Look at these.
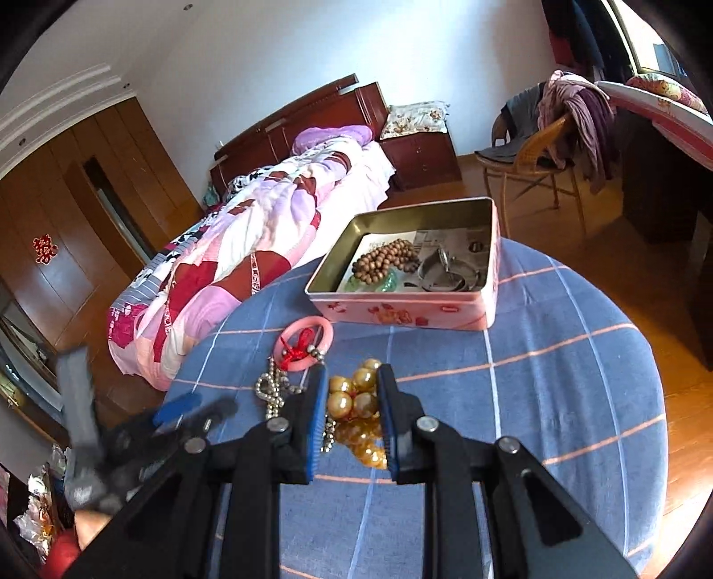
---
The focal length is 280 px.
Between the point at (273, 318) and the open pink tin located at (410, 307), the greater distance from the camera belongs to the point at (273, 318).
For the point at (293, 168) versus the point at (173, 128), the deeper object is the point at (173, 128).
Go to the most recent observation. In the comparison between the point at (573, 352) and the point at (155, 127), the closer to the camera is the point at (573, 352).
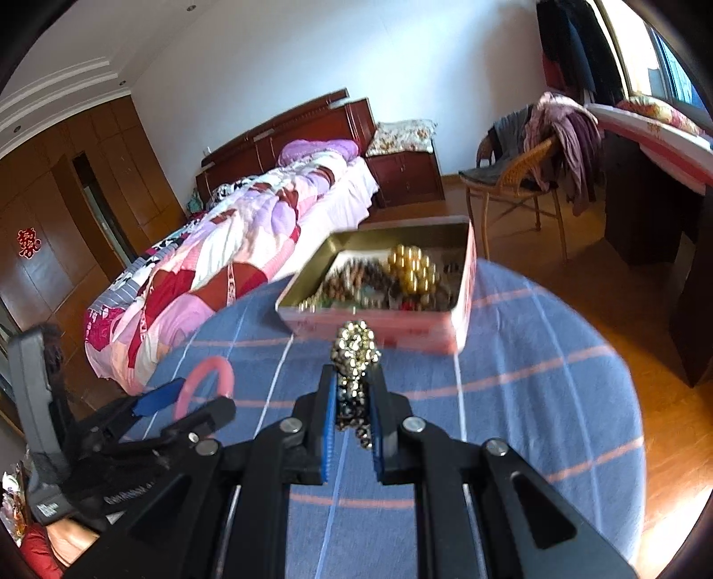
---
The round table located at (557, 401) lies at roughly 14.6cm from the camera.
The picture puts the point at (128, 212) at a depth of 229.2cm.
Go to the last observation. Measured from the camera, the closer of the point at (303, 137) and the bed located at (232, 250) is the bed located at (232, 250).
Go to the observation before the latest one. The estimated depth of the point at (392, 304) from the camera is 24.8cm.
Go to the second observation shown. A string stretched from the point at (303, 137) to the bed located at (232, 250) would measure 167.6cm.
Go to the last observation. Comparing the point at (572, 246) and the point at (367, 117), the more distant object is the point at (367, 117).
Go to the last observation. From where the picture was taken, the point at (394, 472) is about 6.1cm away.
